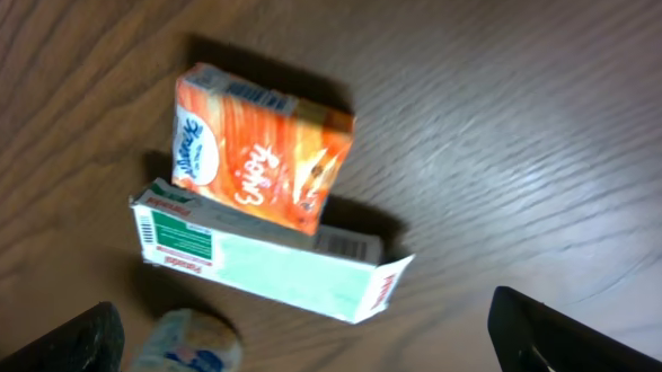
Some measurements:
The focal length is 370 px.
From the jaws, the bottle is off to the left as seen in the photo.
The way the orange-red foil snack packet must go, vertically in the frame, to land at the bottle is down.
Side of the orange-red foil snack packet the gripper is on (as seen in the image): right
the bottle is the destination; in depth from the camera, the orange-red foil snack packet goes farther
